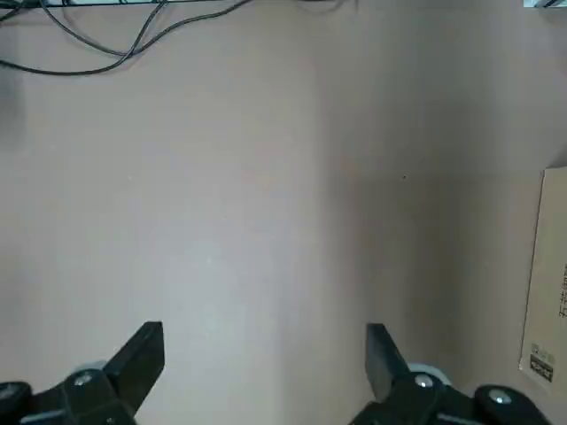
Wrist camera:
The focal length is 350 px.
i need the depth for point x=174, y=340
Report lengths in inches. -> ~22.7 inches
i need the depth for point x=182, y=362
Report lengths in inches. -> ~22.7 inches
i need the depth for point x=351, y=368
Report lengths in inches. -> ~22.7 inches
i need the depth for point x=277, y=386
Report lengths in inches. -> ~22.8 inches
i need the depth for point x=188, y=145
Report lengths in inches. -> ~22.1 inches
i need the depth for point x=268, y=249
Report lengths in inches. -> ~22.4 inches
